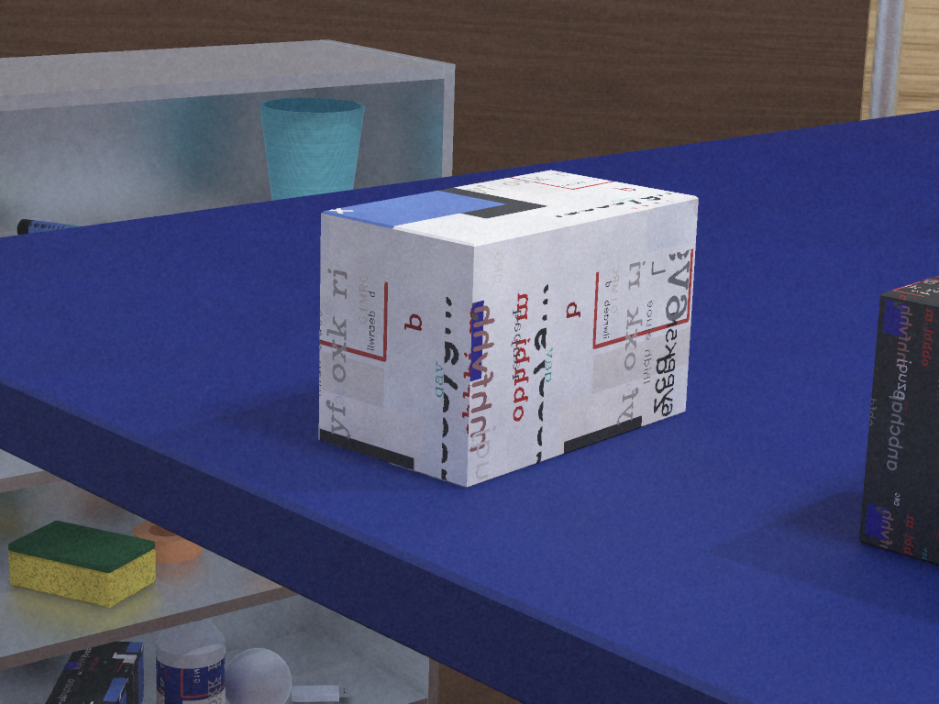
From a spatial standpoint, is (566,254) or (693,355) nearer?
(566,254)

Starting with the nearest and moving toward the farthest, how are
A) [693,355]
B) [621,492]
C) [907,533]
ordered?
1. [907,533]
2. [621,492]
3. [693,355]

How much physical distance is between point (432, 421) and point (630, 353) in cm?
8.6

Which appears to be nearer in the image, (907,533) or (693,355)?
(907,533)

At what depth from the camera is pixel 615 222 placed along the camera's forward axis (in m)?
0.67

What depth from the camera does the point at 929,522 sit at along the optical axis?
1.902ft

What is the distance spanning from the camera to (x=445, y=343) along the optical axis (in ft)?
2.06

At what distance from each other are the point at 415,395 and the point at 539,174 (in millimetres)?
128

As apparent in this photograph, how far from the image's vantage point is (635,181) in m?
1.17

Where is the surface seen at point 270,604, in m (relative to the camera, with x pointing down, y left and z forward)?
(0.235, 0.185, 1.848)

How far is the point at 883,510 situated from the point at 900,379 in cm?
4.1

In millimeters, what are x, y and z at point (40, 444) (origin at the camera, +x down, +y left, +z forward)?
(34, 156, 725)

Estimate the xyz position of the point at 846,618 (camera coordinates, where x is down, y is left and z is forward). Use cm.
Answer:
(7.3, -10.3, 54.2)

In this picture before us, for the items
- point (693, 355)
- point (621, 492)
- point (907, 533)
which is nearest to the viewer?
point (907, 533)

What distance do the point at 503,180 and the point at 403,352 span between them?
10.5cm

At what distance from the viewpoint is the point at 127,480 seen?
685 mm

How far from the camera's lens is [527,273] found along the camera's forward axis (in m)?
0.64

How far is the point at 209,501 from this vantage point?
0.65m

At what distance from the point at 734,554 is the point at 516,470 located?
0.09 metres

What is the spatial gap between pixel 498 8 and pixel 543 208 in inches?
95.94

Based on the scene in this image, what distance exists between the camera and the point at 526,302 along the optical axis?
0.64m

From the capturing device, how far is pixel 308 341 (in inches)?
31.57
